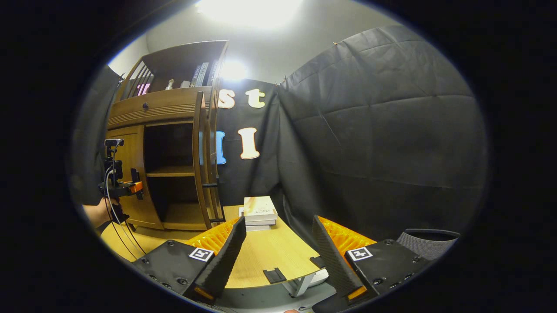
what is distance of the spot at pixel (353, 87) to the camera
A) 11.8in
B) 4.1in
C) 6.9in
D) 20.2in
D) 20.2in
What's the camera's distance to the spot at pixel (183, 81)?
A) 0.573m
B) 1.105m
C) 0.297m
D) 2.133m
A) 0.573m
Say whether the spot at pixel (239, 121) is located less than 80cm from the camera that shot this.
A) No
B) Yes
A) No
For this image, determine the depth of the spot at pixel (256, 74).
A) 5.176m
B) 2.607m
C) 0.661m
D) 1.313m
D) 1.313m
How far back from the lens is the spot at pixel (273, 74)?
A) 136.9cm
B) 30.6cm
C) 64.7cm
A) 136.9cm
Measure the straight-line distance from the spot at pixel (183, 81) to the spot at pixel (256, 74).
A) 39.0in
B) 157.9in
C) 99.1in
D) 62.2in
A) 39.0in
